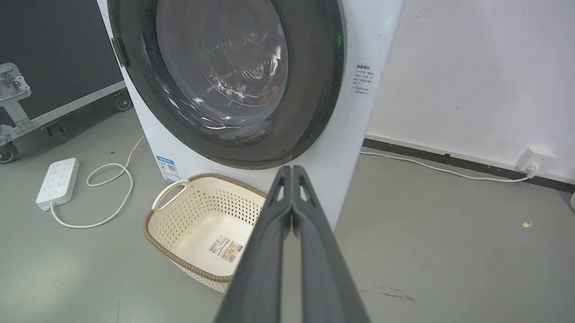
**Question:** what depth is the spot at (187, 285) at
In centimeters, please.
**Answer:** 54.7

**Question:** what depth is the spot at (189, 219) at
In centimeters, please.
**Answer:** 65.2

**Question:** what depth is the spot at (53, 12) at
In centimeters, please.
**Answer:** 79.3

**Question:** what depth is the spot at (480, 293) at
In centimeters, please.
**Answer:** 54.8

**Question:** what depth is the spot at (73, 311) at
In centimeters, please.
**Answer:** 48.3

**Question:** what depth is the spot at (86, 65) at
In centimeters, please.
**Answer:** 97.4

